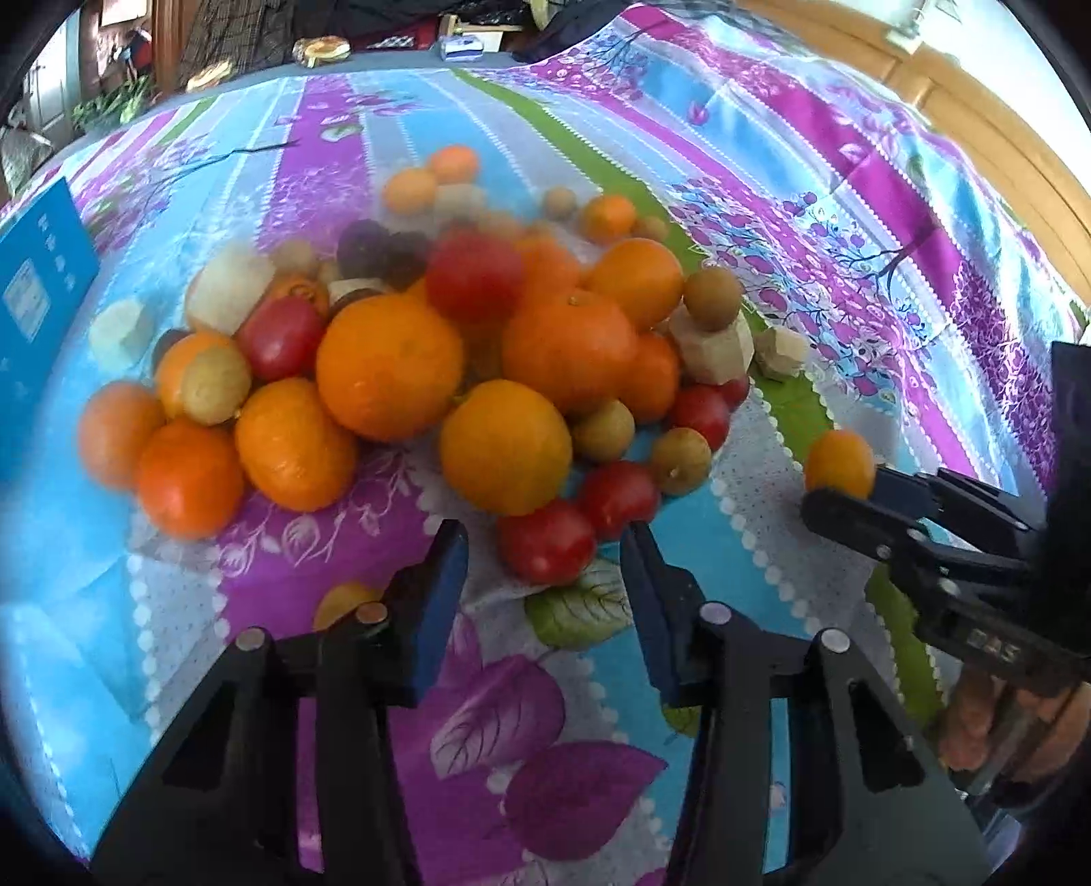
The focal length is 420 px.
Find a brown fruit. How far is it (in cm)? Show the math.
Pixel: (680, 463)
Edge pixels: (665, 433), (695, 488)
Apparent size = √((695 − 665)² + (488 − 433)²) = 63 px
Real size ≈ 2.2 cm
Distance from the camera = focal length × real size ÷ apparent size = 420 × 2.2 ÷ 63 = 14.7 cm
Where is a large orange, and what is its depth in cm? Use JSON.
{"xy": [297, 453], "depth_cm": 10.2}
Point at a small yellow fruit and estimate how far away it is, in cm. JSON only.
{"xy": [714, 290], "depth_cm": 13.8}
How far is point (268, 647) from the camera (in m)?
0.061
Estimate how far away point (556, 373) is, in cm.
12.0
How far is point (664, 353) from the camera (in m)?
0.154
